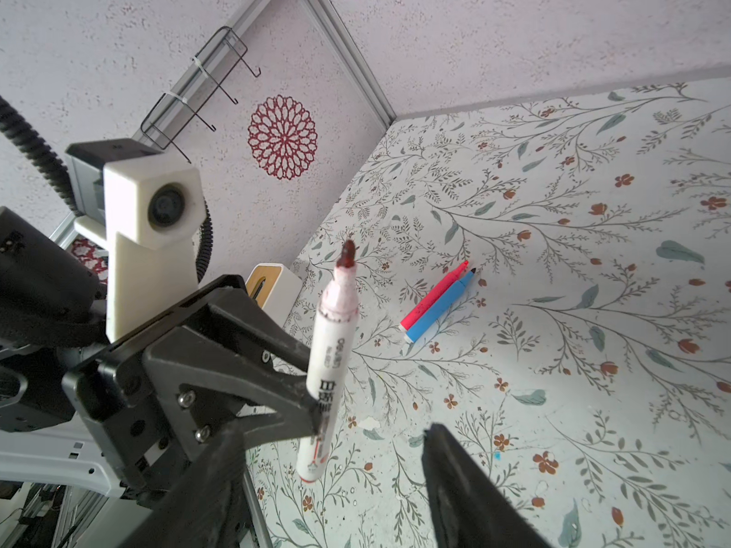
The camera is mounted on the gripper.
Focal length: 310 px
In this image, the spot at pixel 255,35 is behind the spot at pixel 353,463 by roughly 0.216 metres.
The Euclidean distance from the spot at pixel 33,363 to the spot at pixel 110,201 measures 0.159 metres.
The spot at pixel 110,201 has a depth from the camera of 0.111 metres.
